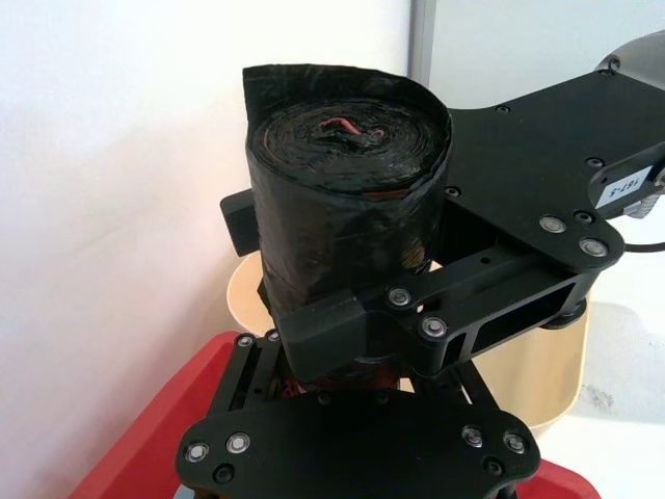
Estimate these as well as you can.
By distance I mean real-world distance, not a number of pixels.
distance from point (208,475) to point (170,87) is roughly 22.7 cm
Along the camera's viewing axis, point (381,264) is 9.7 cm out.
Seen from the camera, point (610,384) lies at a depth of 32.0 cm.
The camera sees point (170,87) at a depth of 24.9 cm.
From point (470,286) to point (386,299) it is 2.1 cm.
The distance from the camera to point (470,286) is 9.8 cm.
Looking at point (208,475) and point (200,381), what sits nearer the lens is point (208,475).
The vector from point (610,384) to point (381,264) has a length of 32.2 cm.
